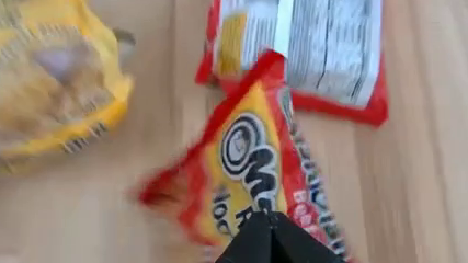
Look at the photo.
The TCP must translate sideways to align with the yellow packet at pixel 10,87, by thirteen centimetres to the left.
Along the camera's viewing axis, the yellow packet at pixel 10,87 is eighteen centimetres out.
